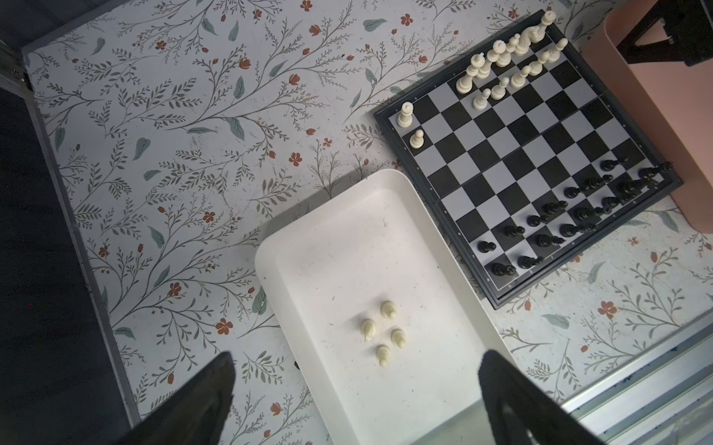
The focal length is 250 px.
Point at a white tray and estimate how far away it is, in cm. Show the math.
Location: (424, 384)
Edge pixels: (306, 382), (470, 287)
Size in pixels = √((470 - 306)² + (382 - 287)²) = 190 px
Physical size ≈ 19.0 cm
Distance = focal length · physical size / size in pixels = 250 · 19.0 / 190 = 25.0 cm
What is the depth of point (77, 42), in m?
0.360
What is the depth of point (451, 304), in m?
0.283
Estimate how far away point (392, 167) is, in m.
0.313
